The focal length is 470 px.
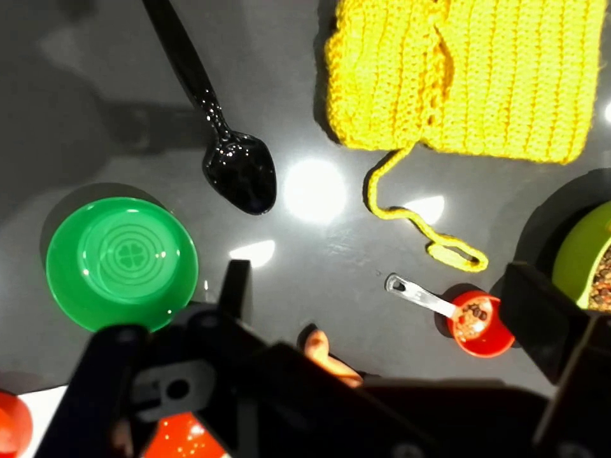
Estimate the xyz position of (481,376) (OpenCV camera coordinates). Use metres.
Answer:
(0.197, 0.165, 0.528)

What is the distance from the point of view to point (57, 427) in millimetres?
80

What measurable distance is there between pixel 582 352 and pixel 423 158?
1.250 feet

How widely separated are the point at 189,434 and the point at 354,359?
0.20 meters

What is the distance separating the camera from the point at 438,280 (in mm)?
494

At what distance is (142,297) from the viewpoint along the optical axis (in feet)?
1.42

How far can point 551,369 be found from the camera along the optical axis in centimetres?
13.4

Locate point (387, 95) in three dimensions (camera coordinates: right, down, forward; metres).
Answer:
(0.074, -0.121, 0.425)

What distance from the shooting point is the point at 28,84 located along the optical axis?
0.38 meters

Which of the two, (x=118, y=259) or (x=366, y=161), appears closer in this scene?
(x=118, y=259)

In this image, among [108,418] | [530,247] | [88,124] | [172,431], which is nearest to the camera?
[108,418]

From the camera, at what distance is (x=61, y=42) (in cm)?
37.9

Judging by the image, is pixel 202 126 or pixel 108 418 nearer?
pixel 108 418

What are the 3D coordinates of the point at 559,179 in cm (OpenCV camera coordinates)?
(26.7, -5.2, 49.9)

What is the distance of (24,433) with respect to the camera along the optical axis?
41.6 centimetres

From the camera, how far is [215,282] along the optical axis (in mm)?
448

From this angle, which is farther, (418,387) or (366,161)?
(366,161)

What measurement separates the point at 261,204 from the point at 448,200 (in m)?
0.20

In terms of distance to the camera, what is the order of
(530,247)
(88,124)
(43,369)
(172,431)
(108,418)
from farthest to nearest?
1. (530,247)
2. (43,369)
3. (88,124)
4. (172,431)
5. (108,418)

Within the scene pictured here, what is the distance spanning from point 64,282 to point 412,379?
0.36m

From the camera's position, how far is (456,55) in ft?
1.35

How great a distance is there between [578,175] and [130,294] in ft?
1.54

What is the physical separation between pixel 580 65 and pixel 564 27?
0.133ft
